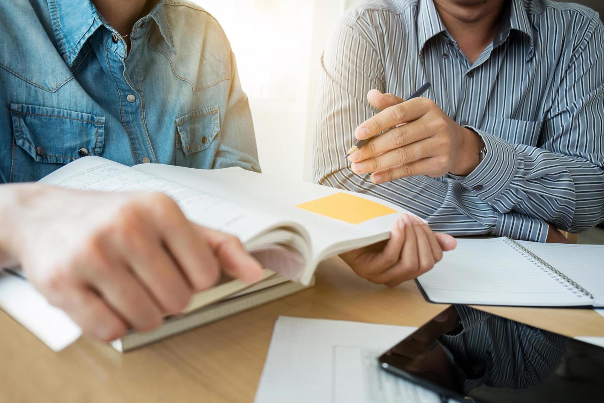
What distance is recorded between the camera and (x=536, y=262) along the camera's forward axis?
0.64 metres

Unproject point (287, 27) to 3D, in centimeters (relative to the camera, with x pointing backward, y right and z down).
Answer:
(-247, -8, -103)

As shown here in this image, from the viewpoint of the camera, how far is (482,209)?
868 mm

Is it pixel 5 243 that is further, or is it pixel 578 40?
pixel 578 40

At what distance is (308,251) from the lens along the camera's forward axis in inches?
14.4

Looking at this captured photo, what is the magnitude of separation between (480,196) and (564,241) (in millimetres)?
216

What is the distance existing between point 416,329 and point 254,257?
0.59 feet

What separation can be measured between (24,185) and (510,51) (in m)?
1.13

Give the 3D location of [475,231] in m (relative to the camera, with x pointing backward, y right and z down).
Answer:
(-0.81, 0.34, 0.06)

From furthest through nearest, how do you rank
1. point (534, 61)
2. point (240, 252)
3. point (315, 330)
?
point (534, 61)
point (315, 330)
point (240, 252)

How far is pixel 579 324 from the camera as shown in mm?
472

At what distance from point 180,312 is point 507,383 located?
0.26 meters

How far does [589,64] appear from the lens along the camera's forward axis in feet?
3.53

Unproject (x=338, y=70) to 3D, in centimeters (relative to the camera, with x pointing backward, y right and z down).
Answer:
(-101, 9, -32)

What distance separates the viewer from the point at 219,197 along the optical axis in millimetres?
446

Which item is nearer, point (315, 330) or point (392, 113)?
point (315, 330)

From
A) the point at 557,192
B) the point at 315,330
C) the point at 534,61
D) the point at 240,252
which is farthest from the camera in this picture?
the point at 534,61

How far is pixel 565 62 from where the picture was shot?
1.09 m

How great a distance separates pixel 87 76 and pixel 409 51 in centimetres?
76

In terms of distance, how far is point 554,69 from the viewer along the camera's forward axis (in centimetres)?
110

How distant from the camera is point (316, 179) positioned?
1.02 m

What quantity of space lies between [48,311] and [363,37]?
0.90 m

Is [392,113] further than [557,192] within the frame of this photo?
No
